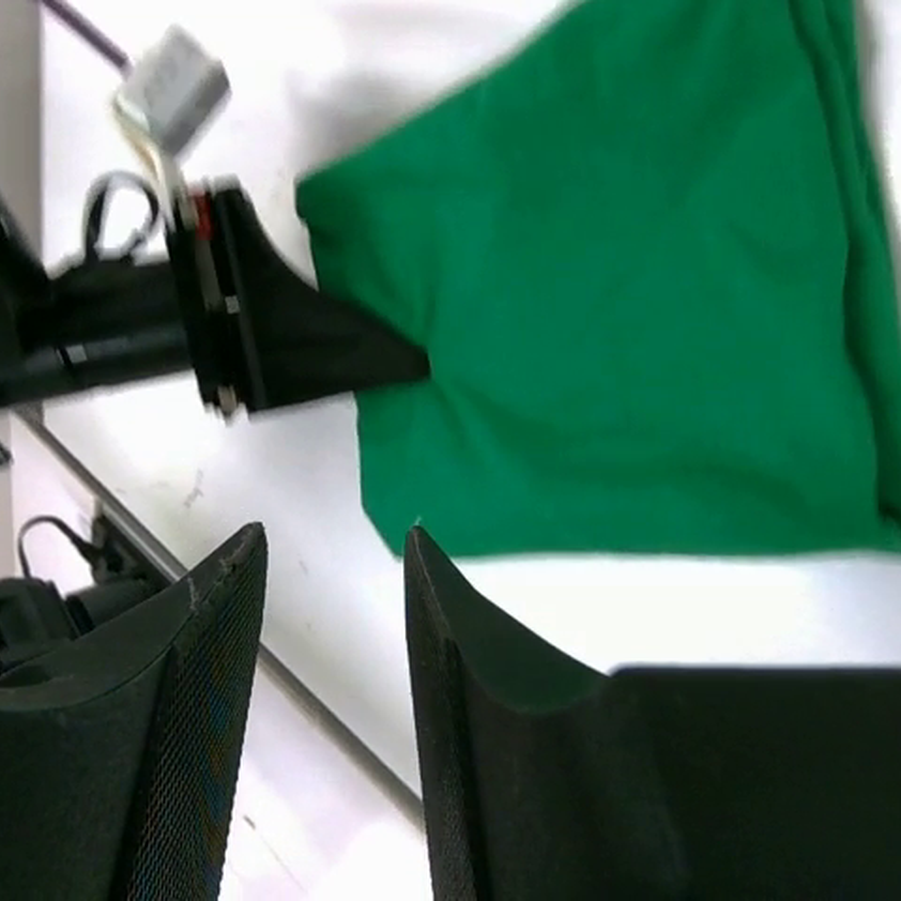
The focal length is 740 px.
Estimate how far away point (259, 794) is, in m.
0.55
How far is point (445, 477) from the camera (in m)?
0.34
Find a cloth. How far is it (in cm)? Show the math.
Pixel: (627, 235)
Endpoints: (404, 333), (889, 251)
Size in the image = sqrt((889 - 404)^2 + (333 - 251)^2) = 492 px
Actual size ≈ 18.7 cm
Depth = focal length * actual size / size in the image = 740 * 18.7 / 492 = 28.1 cm
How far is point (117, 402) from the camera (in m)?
0.60
